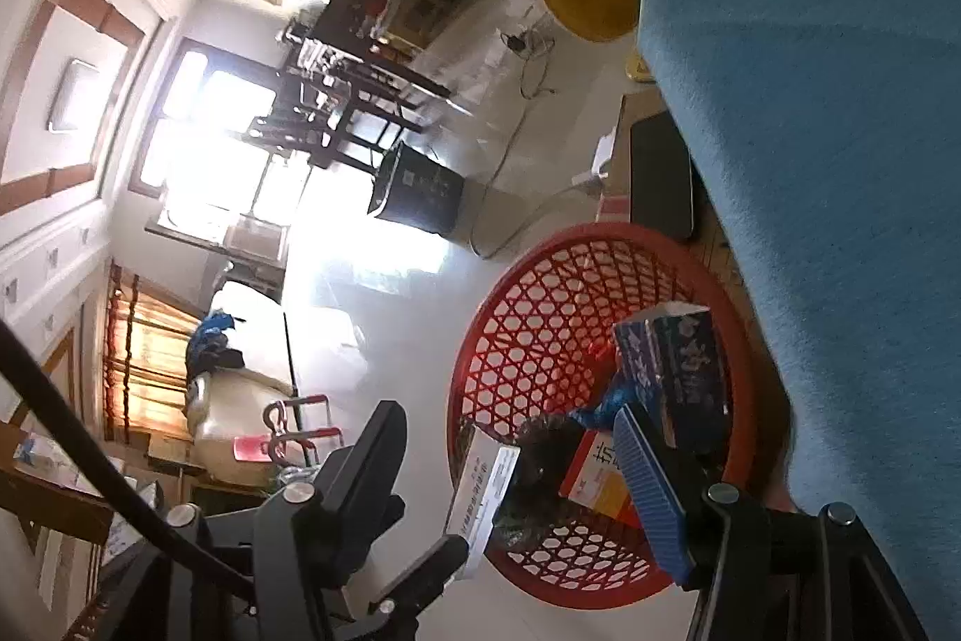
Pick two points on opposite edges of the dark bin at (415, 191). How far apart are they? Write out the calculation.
True size: about 25.6 cm
Opposite edges: (408, 224), (427, 157)
Size in the image = sqrt((427 - 408)^2 + (224 - 157)^2) = 70 px
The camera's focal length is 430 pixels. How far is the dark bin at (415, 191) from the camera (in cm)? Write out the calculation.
Depth = focal length * true size / size in the image = 430 * 25.6 / 70 = 157.3 cm
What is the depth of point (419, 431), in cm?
144.7
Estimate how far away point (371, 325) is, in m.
2.02
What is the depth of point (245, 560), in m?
0.06
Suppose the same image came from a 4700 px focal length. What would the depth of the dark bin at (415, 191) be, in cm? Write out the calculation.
Depth = focal length * true size / size in the image = 4700 * 25.6 / 70 = 1718.9 cm
